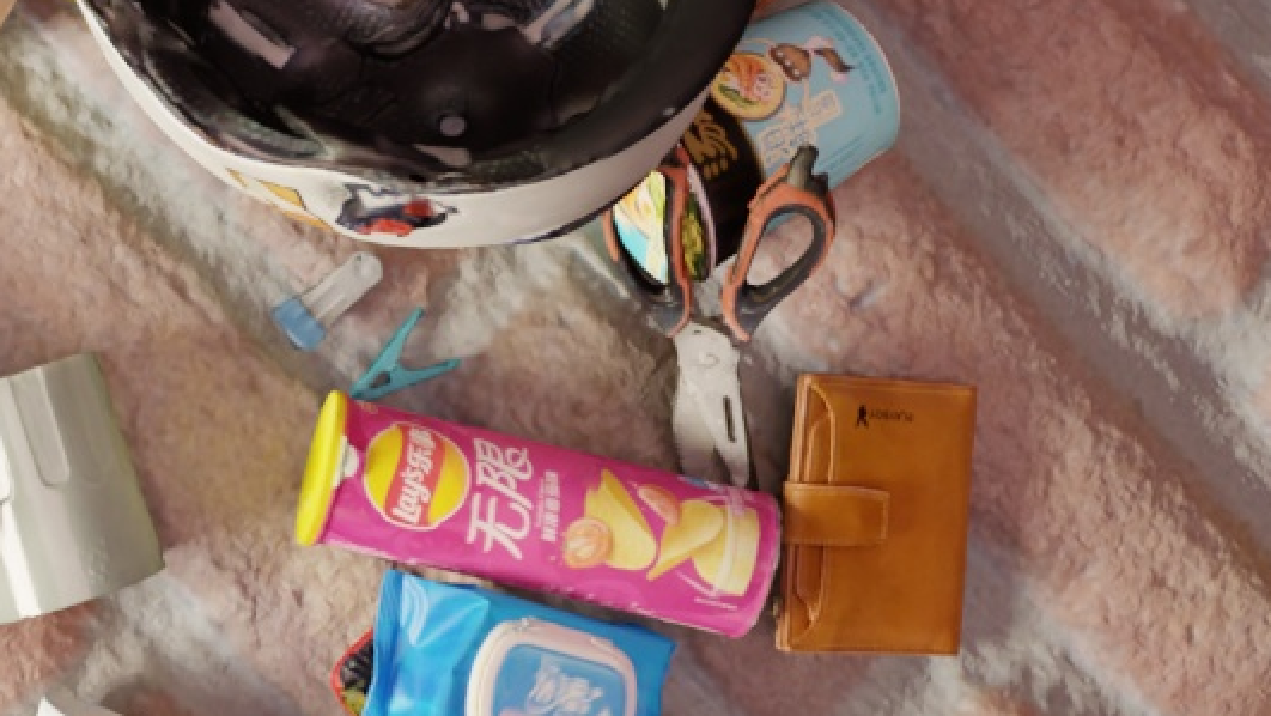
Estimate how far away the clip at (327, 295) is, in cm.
101.9
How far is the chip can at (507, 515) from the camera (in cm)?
100.2
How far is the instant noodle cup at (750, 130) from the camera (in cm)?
100.1
